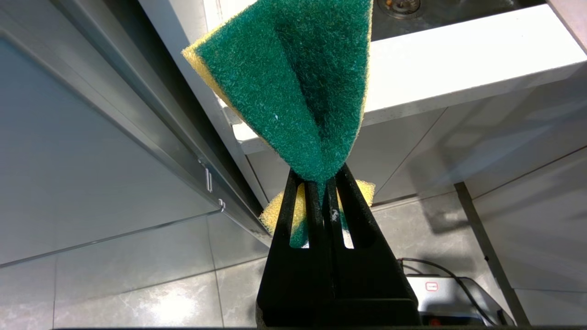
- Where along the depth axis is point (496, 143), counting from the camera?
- I'd estimate 68.6 cm.
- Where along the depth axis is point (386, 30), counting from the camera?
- I'd estimate 68.8 cm.
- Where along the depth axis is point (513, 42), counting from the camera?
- I'd estimate 38.7 cm.
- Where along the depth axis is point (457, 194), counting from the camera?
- I'd estimate 108.7 cm.
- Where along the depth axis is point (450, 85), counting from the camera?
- I'd estimate 36.9 cm.
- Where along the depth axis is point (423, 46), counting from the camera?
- I'd estimate 39.2 cm.
